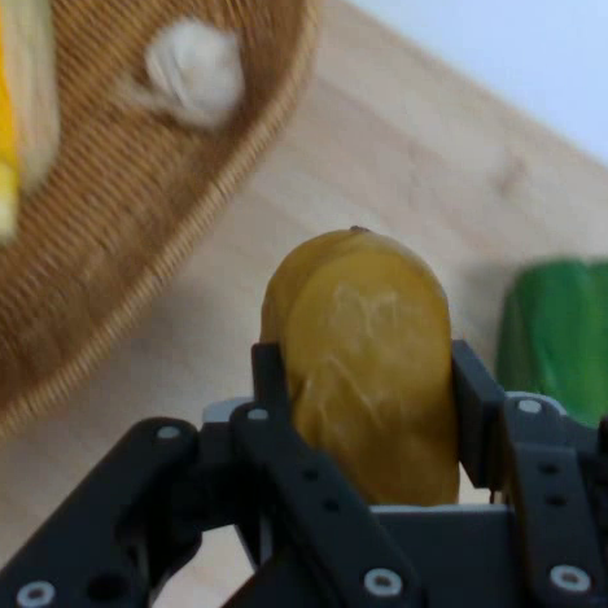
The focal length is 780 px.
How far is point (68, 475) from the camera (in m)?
0.37
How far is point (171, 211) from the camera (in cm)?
40.4
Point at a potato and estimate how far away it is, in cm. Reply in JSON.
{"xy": [371, 363], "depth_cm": 16.8}
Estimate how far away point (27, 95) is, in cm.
37.1
